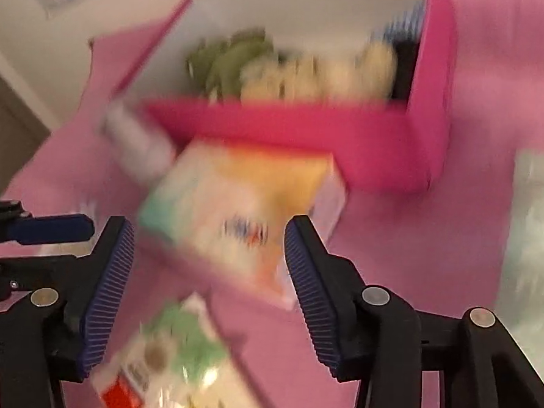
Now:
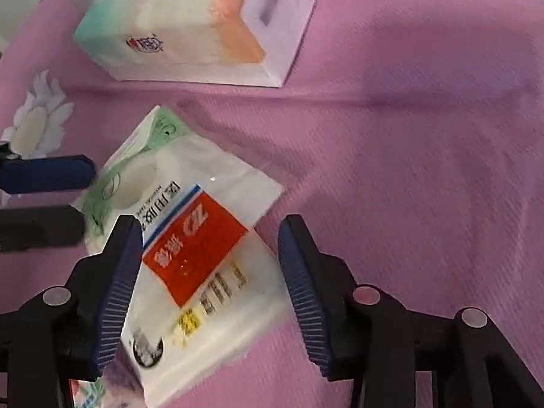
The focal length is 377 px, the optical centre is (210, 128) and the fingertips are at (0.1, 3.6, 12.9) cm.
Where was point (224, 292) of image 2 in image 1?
out of view
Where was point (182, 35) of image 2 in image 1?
[228, 267]
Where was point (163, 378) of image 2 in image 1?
out of view
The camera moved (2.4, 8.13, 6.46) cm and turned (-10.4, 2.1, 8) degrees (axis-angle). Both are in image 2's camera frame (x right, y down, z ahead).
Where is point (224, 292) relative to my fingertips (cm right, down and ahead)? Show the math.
Same point in image 1: out of view, so can't triangulate
Depth ~ 12.0 cm
Right of the camera ~ 0.5 cm
Down from the camera ~ 5.6 cm
Offset = (right, down, depth) - fingertips = (0.5, 5.6, 12.0) - (0.1, 3.6, 12.9) = (0.4, 2.0, -0.9) cm
Between the fingers? maybe
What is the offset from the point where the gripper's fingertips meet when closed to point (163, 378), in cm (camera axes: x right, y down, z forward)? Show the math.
Same point in image 1: out of view, so can't triangulate
Depth ~ 11.4 cm
Right of the camera ~ -1.7 cm
Down from the camera ~ 9.0 cm
Offset = (right, down, depth) - fingertips = (-1.7, 9.0, 11.4) - (0.1, 3.6, 12.9) = (-1.8, 5.4, -1.5) cm
Between the fingers? no
